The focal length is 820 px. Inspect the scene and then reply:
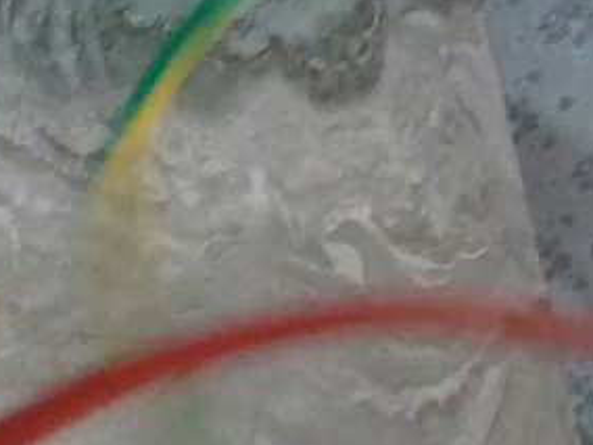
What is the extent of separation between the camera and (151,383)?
32.1 centimetres

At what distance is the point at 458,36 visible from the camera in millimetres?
577

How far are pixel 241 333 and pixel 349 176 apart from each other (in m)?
0.125

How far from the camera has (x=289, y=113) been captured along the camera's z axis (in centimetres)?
42.2

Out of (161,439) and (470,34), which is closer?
(161,439)

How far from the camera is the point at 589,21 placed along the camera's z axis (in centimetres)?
64.4

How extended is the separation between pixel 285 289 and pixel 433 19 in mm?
246

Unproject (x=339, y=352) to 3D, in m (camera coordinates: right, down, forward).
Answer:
(0.022, 0.066, 0.414)

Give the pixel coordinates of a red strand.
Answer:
(195, 356)

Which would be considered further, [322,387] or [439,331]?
[439,331]

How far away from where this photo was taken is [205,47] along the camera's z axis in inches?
15.20

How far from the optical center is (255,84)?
40.8cm

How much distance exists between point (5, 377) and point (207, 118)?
6.13 inches

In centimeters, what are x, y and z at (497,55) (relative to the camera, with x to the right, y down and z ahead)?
(16.1, -13.2, 69.1)

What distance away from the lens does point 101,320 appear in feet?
1.016

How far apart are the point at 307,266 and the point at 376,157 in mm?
95

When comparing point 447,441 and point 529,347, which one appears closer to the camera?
point 447,441

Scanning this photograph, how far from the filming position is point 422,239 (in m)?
0.494
